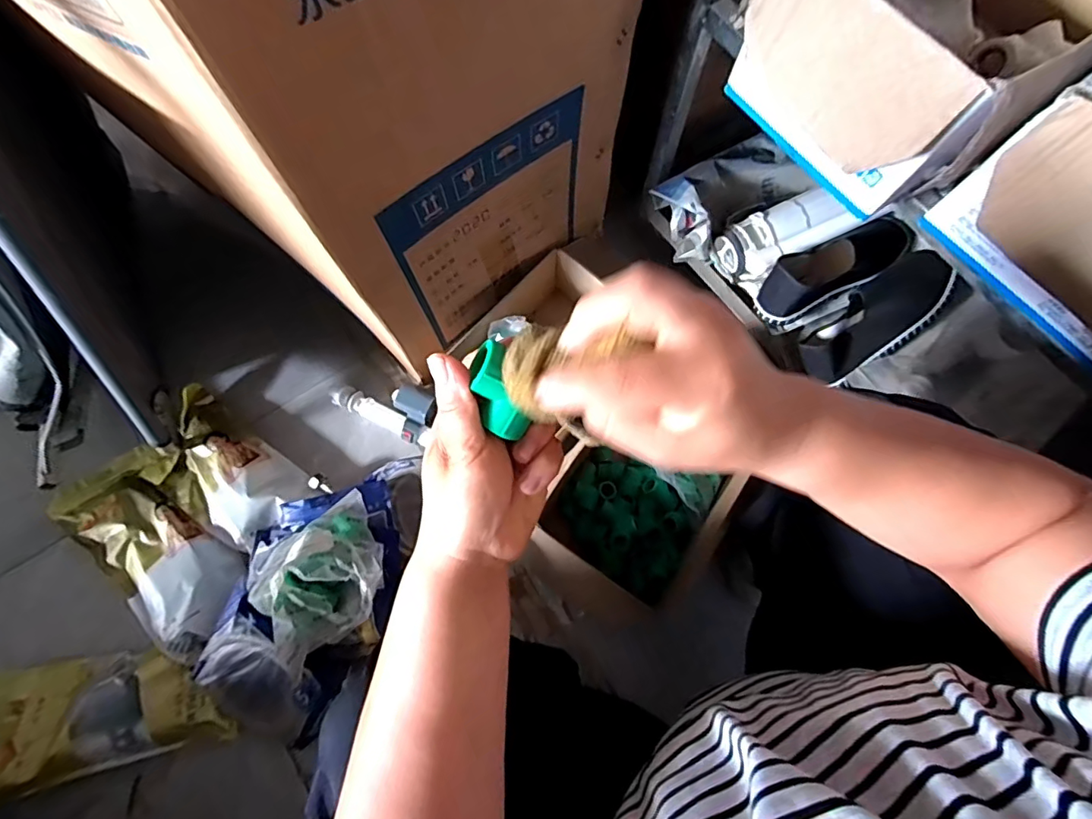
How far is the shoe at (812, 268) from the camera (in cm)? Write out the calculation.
Edges: (756, 310), (907, 224)
Real size across the view: about 26.6 cm
Size in the image = sqrt((907 - 756)^2 + (310 - 224)^2) = 174 px
Focal length: about 510 px
Depth = focal length * real size / size in the image = 510 * 26.6 / 174 = 78.0 cm
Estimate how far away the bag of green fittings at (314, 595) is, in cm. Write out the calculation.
Edges: (263, 615), (381, 543)
Real size across the view: about 17.7 cm
Size in the image = sqrt((381 - 263)^2 + (615 - 543)^2) = 138 px
Depth = focal length * real size / size in the image = 510 * 17.7 / 138 = 65.4 cm
